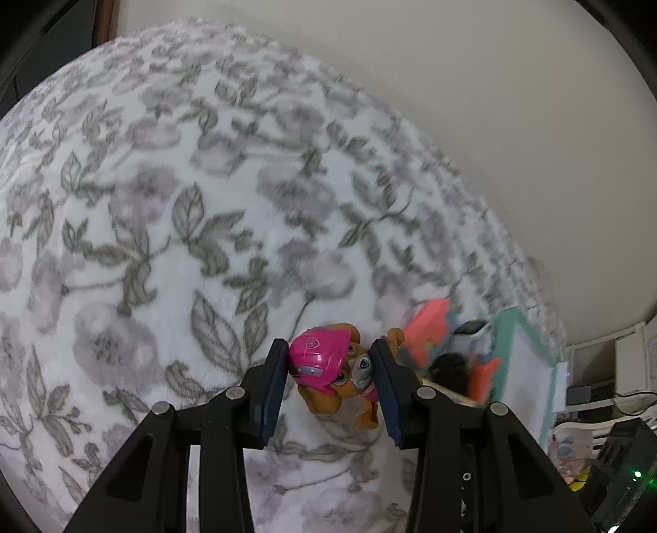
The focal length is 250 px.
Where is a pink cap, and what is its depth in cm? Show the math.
Position in the image: (318, 352)
Opposite edges: (307, 386), (324, 328)
Size in pixels = sqrt((324 - 307)^2 + (386 - 328)^2) = 60 px
Real size: about 2.7 cm
Distance = focal length * real size / size in pixels = 250 * 2.7 / 60 = 11.2 cm
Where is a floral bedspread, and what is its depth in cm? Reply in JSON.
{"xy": [204, 195], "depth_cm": 17.7}
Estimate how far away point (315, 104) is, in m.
0.271
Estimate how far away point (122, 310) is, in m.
0.128
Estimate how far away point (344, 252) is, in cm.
21.4
